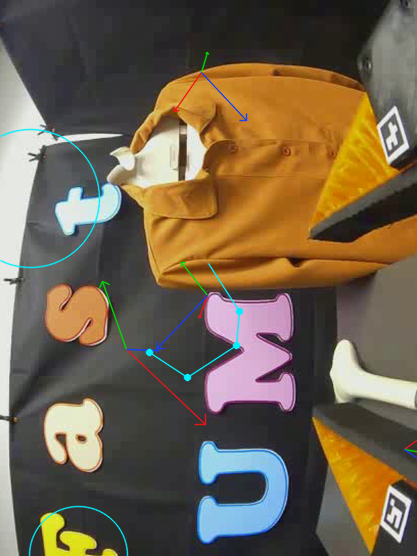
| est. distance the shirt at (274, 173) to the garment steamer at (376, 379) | 366 millimetres |
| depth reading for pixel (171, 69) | 990 millimetres |
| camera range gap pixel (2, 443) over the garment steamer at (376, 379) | 529 millimetres |
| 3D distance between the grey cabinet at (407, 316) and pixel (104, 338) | 964 millimetres |
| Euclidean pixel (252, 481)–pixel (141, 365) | 537 millimetres |
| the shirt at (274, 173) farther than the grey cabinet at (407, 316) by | 119 millimetres |
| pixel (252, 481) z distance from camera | 872 millimetres |
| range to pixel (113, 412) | 947 millimetres |
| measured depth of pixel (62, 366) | 996 millimetres |
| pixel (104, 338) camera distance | 1025 millimetres |
